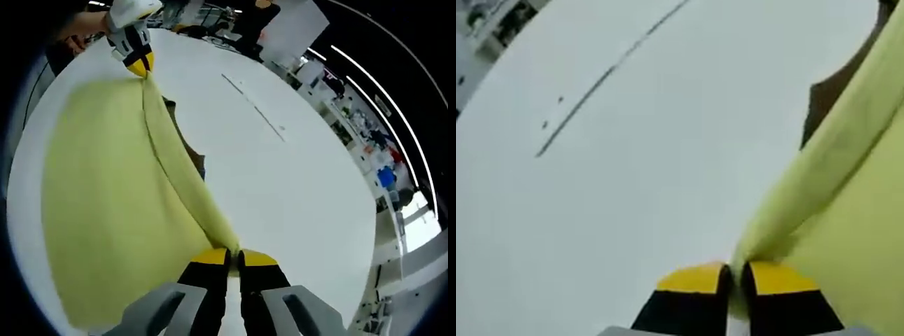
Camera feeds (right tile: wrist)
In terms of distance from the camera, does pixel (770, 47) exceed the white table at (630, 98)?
no
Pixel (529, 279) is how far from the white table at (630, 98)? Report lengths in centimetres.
I'd say 18.8cm.
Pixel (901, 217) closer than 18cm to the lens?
yes
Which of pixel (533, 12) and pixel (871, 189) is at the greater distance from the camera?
Pixel (533, 12) lies farther out.
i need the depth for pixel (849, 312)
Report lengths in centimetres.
I'd say 9.6cm.
